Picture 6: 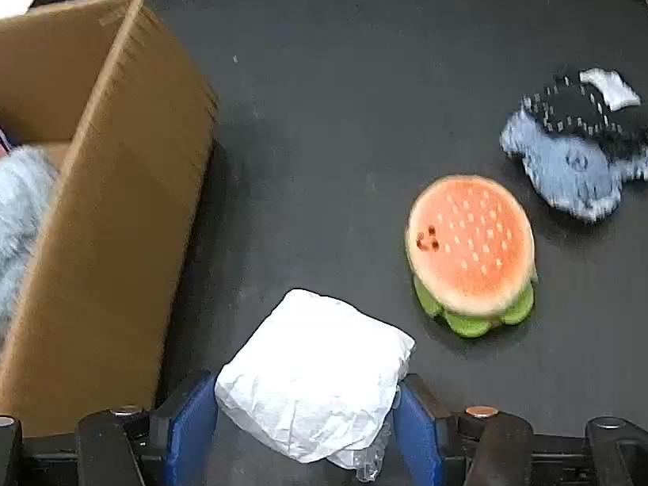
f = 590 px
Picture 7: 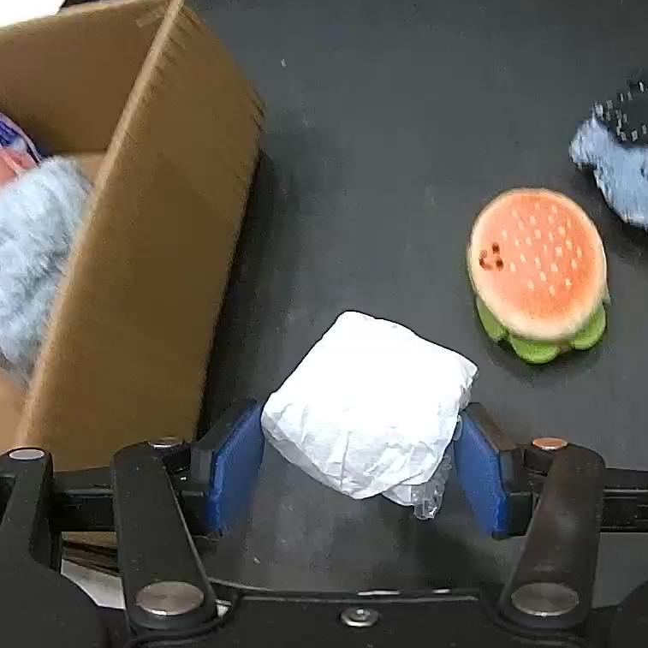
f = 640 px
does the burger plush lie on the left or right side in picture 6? Right
